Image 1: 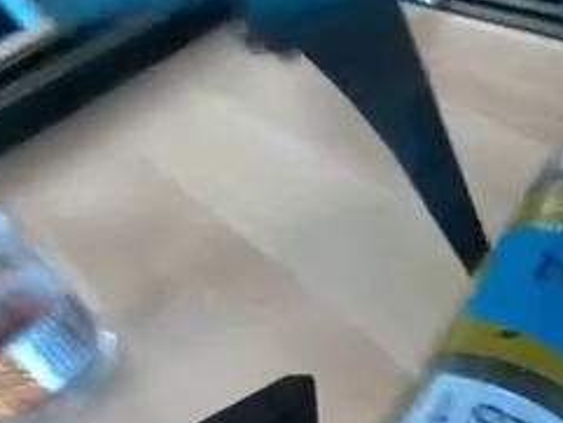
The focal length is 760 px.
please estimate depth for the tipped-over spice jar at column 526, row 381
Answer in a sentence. The depth is 11.2 centimeters.
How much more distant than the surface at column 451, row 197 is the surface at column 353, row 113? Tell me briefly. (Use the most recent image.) Looks like 13.9 centimeters.
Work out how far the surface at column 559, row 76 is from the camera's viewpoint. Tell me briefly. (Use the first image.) Close to 25.9 centimeters.
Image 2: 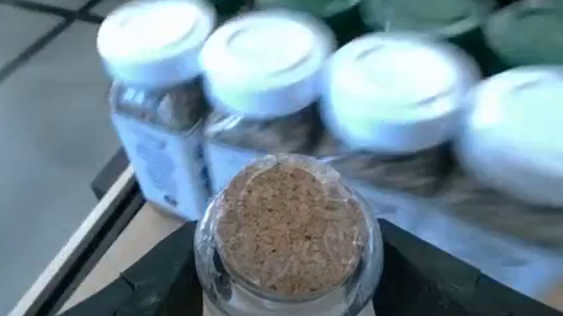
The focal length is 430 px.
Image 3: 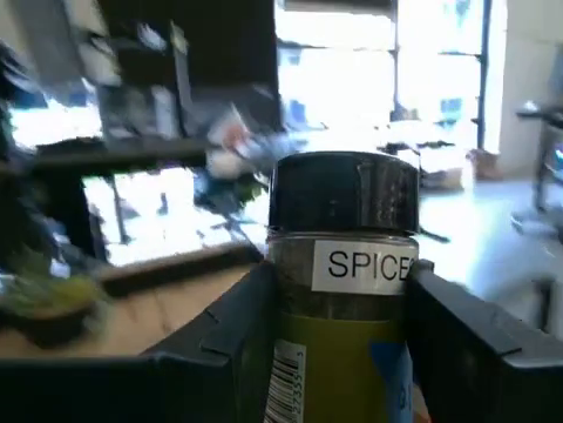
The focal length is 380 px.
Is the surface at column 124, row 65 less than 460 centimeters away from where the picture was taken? yes
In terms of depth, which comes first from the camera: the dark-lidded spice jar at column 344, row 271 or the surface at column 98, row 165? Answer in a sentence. I'd say the dark-lidded spice jar at column 344, row 271.
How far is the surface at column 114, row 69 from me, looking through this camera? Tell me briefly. Somewhere near 233.9 centimeters.
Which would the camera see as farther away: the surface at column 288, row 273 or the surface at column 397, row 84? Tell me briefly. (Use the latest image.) Probably the surface at column 397, row 84.
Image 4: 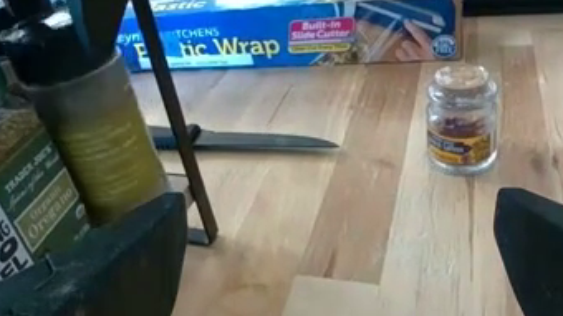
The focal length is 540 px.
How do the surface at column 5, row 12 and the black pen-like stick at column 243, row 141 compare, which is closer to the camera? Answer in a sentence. The surface at column 5, row 12 is closer.
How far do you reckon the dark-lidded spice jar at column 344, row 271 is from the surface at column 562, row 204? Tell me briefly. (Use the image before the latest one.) approx 394.8 centimeters
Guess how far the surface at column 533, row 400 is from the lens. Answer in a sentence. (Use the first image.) It's 10.9 centimeters away.
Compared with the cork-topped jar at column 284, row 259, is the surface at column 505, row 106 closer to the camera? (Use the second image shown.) no
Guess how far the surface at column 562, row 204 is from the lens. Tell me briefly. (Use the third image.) 317.5 centimeters, roughly.
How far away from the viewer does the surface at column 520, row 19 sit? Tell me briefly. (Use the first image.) 30.4 centimeters, roughly.
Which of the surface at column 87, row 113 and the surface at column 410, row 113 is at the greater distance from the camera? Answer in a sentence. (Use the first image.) The surface at column 87, row 113 is the farther one.
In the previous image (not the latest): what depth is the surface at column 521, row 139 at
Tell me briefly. About 379.6 centimeters from the camera.
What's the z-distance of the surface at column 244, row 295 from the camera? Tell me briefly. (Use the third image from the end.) Maybe 8.2 centimeters.
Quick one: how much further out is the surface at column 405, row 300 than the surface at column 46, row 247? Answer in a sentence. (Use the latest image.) It's 4.3 centimeters farther away.
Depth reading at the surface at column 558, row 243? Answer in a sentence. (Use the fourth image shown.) The depth is 8.5 centimeters.
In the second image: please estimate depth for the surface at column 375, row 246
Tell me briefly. 9.1 centimeters, roughly.
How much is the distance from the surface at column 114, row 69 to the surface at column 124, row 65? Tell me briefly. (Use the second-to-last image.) Roughly 6.8 centimeters in a straight line.
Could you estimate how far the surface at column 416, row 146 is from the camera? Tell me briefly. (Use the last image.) Around 35.5 centimeters.
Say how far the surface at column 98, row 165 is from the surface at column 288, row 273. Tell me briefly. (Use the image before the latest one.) Looks like 152.4 centimeters.
